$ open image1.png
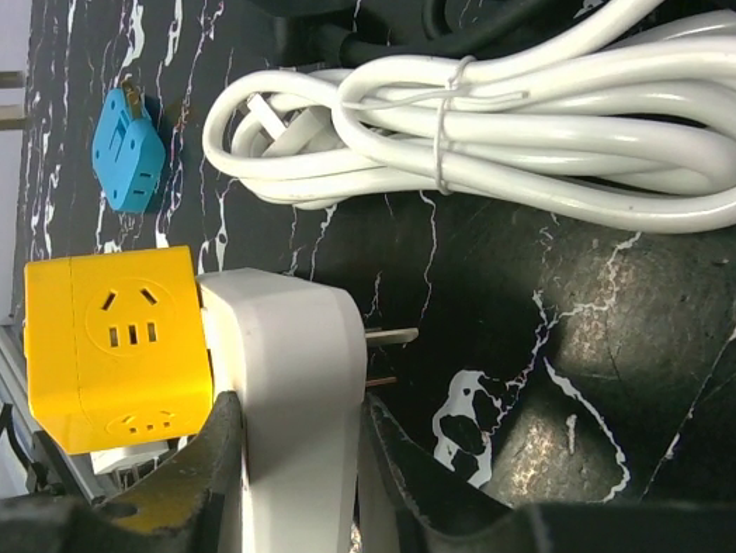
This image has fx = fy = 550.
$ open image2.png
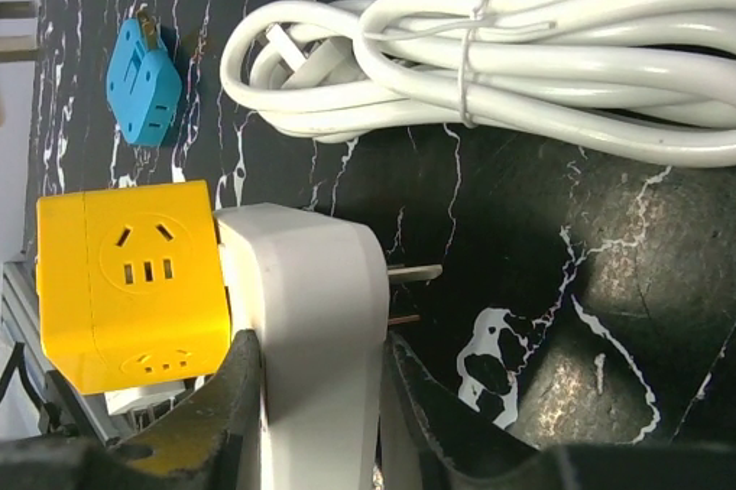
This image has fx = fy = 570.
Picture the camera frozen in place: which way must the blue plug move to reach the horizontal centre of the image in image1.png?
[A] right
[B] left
[A] right
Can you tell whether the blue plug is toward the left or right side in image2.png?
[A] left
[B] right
[A] left
